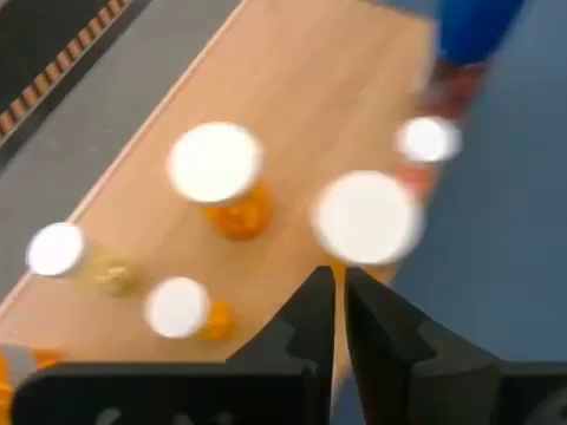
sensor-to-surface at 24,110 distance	147.4 centimeters.
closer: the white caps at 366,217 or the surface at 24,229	The white caps at 366,217.
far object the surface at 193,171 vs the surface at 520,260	The surface at 520,260.
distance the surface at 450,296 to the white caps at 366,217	12.7 centimeters.
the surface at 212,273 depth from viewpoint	23.7 centimeters.
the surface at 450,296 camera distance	25.4 centimeters.
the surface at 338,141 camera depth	26.2 centimeters.
